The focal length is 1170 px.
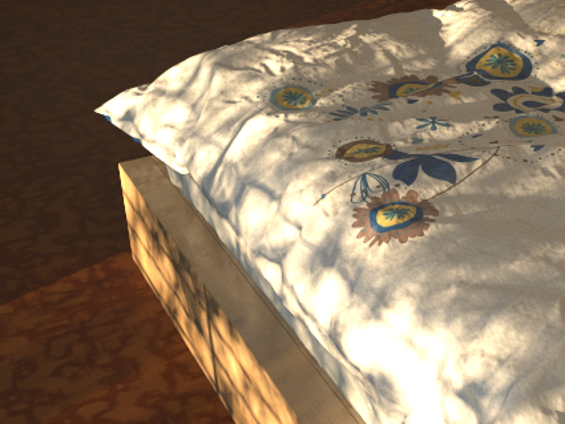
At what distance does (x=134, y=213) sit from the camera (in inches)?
116

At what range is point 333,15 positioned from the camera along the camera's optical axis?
15.6ft

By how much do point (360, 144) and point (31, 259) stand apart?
4.10 feet

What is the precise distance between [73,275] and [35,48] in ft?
5.92

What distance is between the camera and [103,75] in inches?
170

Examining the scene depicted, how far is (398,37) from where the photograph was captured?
2.67 meters

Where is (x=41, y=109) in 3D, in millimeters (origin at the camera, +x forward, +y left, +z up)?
(4063, 785, 344)

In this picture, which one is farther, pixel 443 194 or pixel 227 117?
pixel 227 117

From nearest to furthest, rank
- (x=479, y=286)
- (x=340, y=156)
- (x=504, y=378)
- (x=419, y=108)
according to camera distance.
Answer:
(x=504, y=378) < (x=479, y=286) < (x=340, y=156) < (x=419, y=108)

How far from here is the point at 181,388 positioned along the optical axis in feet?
8.47

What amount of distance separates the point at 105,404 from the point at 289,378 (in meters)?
0.59

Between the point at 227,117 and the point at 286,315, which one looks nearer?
the point at 286,315

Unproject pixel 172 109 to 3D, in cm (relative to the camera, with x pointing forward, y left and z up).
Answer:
(262, 24, 22)

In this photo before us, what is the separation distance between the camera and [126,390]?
8.53ft

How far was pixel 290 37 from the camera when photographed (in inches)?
105

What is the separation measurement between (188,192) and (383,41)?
557 millimetres

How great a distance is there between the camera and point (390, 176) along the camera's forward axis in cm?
204

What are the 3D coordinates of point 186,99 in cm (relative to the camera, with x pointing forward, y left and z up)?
(262, 21, 25)

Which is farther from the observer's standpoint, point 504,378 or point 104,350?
point 104,350

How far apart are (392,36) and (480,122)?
0.53m

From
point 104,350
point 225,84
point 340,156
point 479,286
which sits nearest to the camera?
point 479,286

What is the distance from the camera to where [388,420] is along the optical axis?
6.07ft

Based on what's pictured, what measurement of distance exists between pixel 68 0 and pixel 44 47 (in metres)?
0.59
